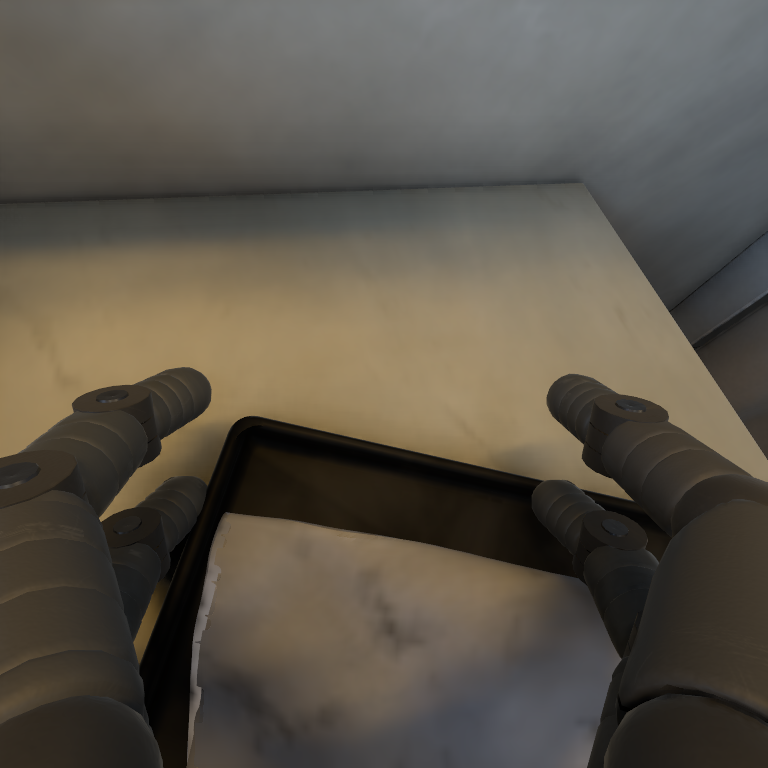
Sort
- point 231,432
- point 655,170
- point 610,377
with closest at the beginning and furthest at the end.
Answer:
point 231,432 → point 610,377 → point 655,170

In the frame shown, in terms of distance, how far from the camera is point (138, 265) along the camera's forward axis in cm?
18.8

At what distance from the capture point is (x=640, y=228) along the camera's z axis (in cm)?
33.7

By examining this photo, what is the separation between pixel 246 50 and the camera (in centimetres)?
16.6

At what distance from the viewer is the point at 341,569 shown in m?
0.130

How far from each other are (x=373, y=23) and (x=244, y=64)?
5.4 cm

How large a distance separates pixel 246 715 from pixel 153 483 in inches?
3.01

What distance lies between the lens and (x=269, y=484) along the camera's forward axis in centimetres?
14.8

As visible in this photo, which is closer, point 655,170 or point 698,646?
point 698,646

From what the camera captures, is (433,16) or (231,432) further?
(433,16)

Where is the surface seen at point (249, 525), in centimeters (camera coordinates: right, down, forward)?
(-4.0, 4.2, 12.8)

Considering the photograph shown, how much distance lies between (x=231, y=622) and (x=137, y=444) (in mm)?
59

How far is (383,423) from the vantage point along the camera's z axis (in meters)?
0.172

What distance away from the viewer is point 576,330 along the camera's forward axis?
21.2cm

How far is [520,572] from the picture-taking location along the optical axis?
13.5 centimetres

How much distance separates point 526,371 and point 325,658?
139mm

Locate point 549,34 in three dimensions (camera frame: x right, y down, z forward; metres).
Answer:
(0.074, -0.155, 0.190)

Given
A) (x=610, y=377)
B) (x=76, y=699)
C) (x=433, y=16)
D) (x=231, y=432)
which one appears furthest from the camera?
(x=610, y=377)

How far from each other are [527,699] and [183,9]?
247 millimetres

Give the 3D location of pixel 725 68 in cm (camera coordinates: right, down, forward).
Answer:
(18.3, -16.9, 22.9)

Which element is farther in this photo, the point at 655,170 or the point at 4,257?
the point at 655,170

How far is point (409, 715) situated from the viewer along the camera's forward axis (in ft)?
0.393

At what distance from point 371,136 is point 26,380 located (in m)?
0.182
